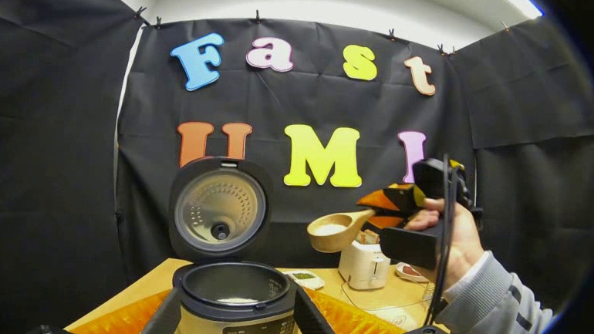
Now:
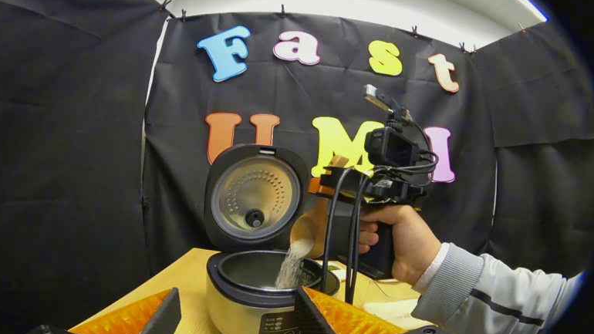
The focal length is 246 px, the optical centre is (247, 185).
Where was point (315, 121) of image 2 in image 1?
[288, 129]
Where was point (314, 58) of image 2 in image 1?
[287, 64]
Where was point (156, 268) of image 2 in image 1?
[133, 277]
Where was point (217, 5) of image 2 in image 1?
[193, 12]
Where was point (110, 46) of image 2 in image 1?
[84, 56]
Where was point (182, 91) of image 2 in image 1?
[155, 100]
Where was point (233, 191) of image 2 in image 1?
[197, 205]
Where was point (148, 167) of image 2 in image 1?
[121, 178]
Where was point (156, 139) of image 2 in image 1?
[128, 150]
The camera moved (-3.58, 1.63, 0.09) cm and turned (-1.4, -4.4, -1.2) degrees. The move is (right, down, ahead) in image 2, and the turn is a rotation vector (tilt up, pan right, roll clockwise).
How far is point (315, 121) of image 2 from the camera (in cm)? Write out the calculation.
Same point in image 1: (288, 129)
Lens distortion: too large to triangulate
Estimated depth ≈ 98.4 cm
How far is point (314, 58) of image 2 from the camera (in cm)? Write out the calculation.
Same point in image 1: (287, 64)
Lens distortion: too large to triangulate
Estimated depth ≈ 97.5 cm
